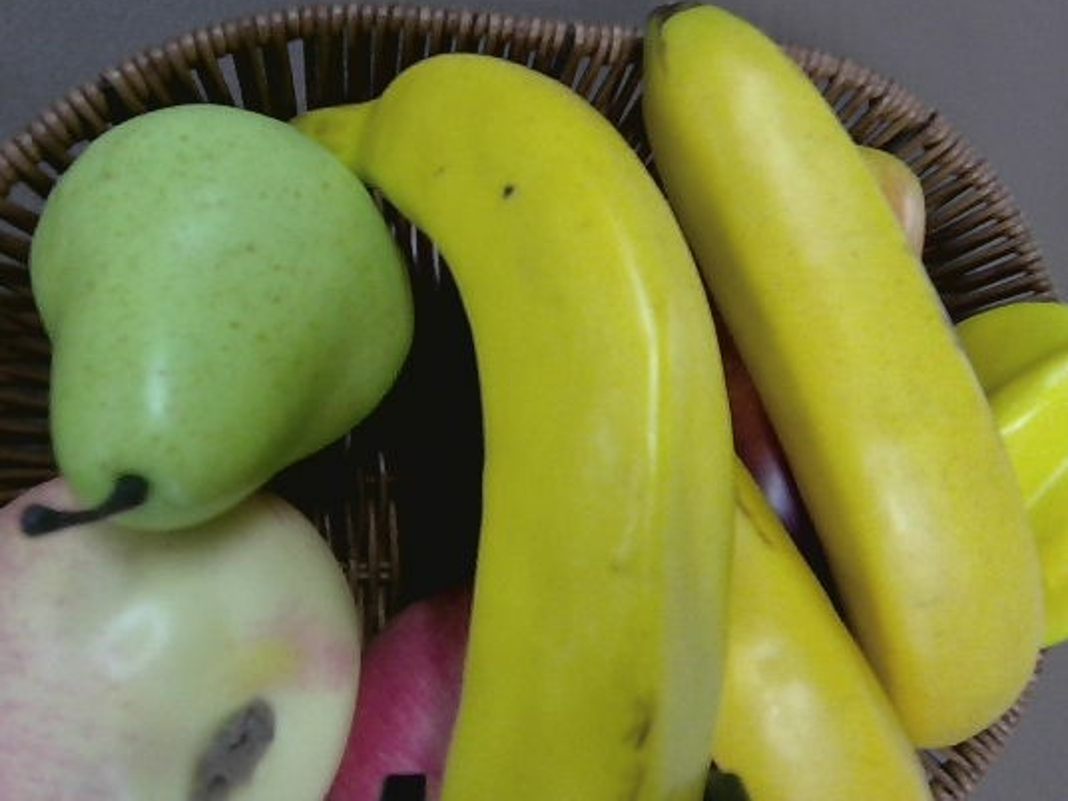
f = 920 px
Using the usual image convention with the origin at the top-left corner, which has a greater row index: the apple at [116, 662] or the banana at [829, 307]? the apple
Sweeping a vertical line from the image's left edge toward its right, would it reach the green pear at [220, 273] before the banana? yes
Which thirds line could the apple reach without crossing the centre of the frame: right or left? left
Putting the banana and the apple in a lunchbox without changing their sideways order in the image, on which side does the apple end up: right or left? left
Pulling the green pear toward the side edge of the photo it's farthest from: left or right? right
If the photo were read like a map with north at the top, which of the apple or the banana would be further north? the banana
